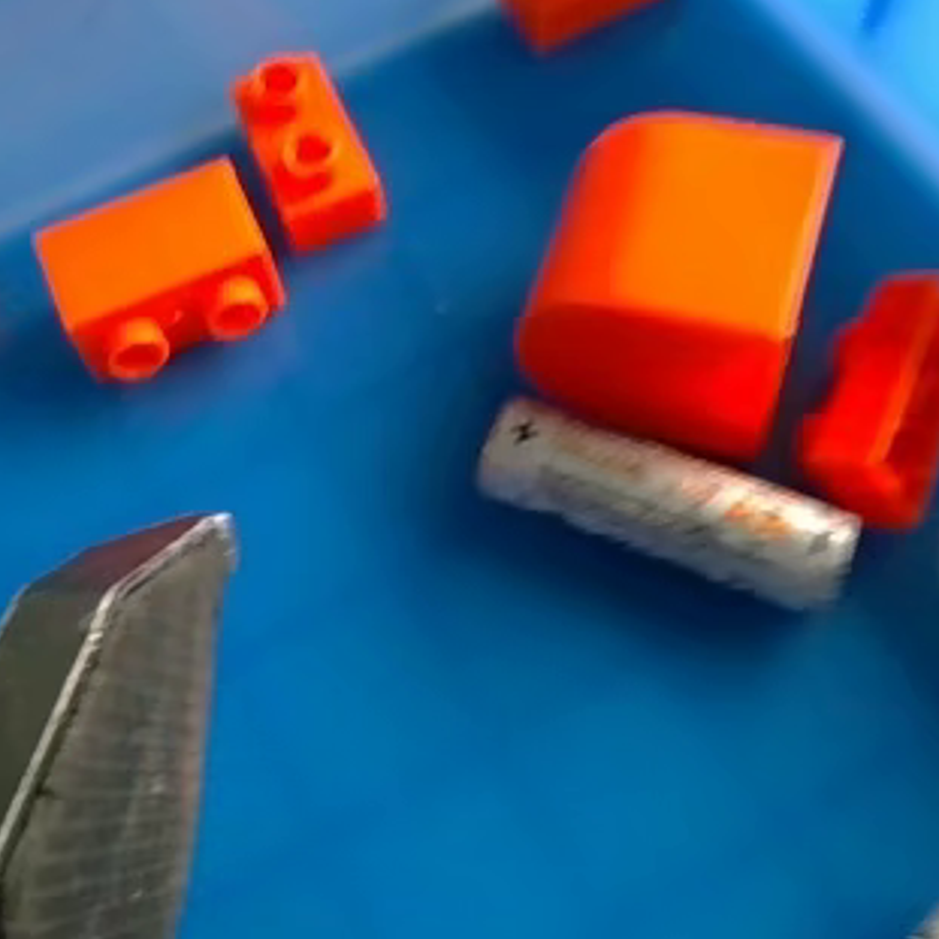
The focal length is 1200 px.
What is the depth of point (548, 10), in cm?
20.4
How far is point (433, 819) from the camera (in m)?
0.154
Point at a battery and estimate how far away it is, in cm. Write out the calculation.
Position in the image: (762, 538)
Opposite edges: (486, 439), (847, 570)
Apparent span = sqrt((847 - 486)^2 + (570 - 439)^2) = 384 px
True span ≈ 5.0 cm
Depth = focal length * true span / apparent span = 1200 * 5.0 / 384 = 15.6 cm
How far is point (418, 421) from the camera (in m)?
0.180
